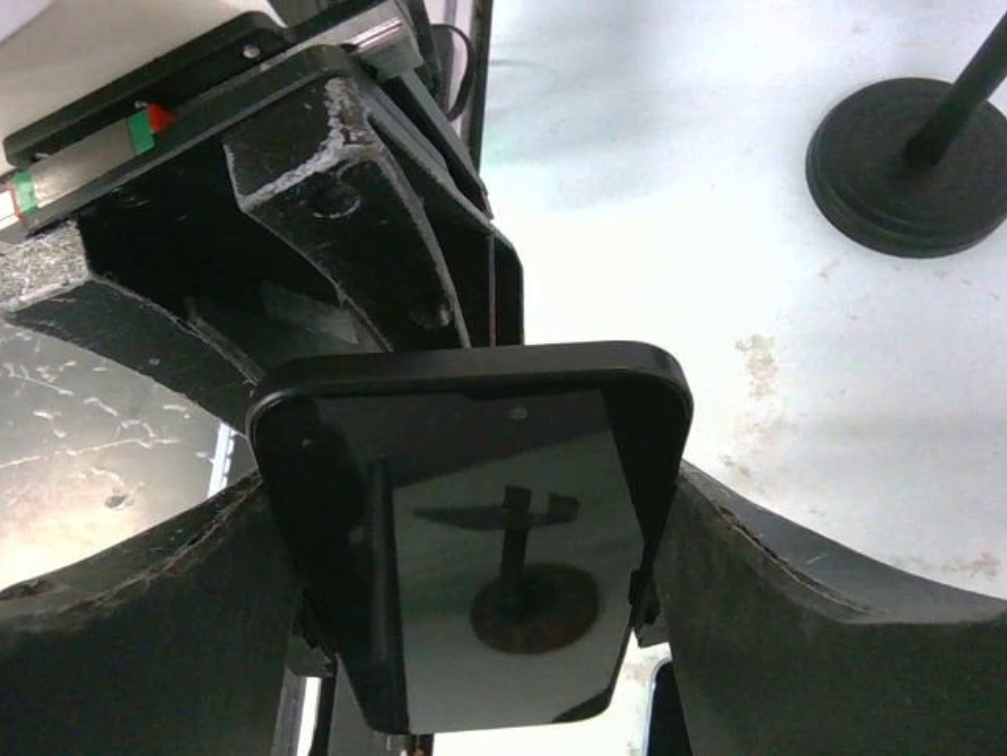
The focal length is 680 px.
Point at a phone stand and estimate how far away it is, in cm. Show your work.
Location: (914, 158)
Edge pixels: (923, 79), (1004, 220)
Size in pixels = sqrt((1004 - 923)^2 + (220 - 79)^2) = 163 px
Physical size: about 9.6 cm
Distance from the camera = focal length * physical size / size in pixels = 680 * 9.6 / 163 = 40.0 cm
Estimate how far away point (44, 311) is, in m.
0.106
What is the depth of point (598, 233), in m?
0.409
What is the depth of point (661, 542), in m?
0.132
